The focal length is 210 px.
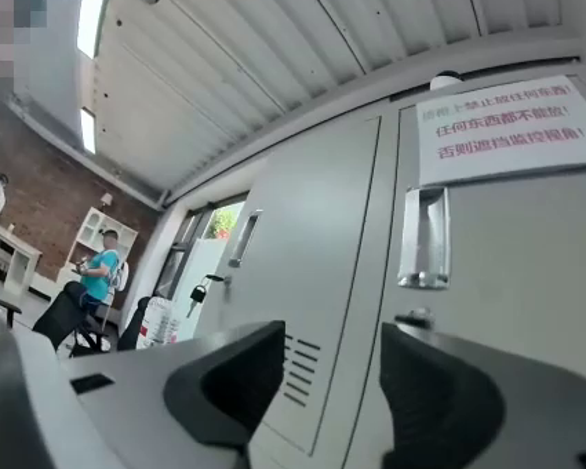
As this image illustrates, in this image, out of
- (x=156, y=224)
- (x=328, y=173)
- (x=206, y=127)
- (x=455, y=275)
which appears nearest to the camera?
(x=455, y=275)

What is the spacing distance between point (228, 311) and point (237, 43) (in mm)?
1632

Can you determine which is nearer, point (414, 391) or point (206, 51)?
point (414, 391)

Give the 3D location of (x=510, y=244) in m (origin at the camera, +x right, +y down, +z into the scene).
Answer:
(0.160, 0.010, 0.105)

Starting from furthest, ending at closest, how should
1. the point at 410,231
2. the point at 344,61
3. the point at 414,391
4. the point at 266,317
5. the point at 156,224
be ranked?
the point at 156,224 → the point at 344,61 → the point at 266,317 → the point at 410,231 → the point at 414,391

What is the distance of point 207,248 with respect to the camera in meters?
2.620

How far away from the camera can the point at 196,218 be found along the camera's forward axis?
137.59 inches

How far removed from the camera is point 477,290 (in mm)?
113

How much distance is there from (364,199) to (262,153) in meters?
1.714

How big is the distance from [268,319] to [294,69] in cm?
155.4

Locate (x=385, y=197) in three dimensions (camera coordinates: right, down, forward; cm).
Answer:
(9.9, -3.9, 20.7)

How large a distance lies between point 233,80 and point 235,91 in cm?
10.8

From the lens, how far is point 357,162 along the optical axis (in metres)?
0.263

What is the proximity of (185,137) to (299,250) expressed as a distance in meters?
2.664

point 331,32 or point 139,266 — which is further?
point 139,266

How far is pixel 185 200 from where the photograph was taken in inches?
133.77

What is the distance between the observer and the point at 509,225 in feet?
0.360

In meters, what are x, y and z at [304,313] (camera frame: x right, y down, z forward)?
(0.010, 0.084, 0.214)

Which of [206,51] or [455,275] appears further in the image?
[206,51]

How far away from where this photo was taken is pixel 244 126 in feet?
6.093

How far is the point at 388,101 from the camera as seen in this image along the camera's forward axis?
972mm

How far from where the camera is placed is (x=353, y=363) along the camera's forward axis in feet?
0.510

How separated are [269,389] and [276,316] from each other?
0.159 metres
